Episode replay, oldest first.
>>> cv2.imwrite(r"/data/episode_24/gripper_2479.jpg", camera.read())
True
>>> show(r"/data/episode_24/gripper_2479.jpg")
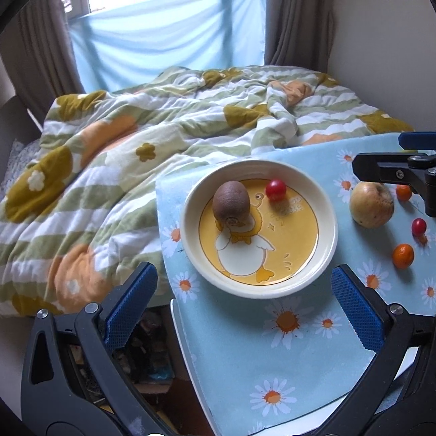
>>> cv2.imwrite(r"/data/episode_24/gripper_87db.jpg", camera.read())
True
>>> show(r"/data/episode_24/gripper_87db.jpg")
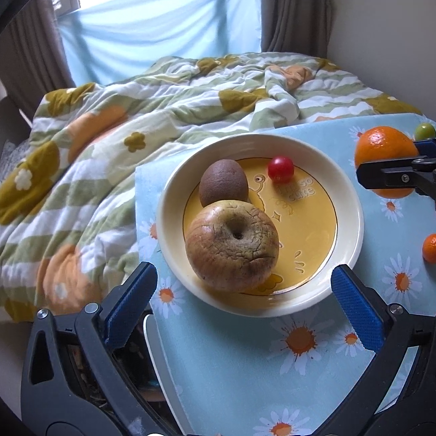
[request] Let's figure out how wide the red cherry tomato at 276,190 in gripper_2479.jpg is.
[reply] 0.029 meters.
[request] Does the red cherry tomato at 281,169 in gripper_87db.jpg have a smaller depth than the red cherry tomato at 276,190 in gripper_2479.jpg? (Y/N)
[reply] Y.
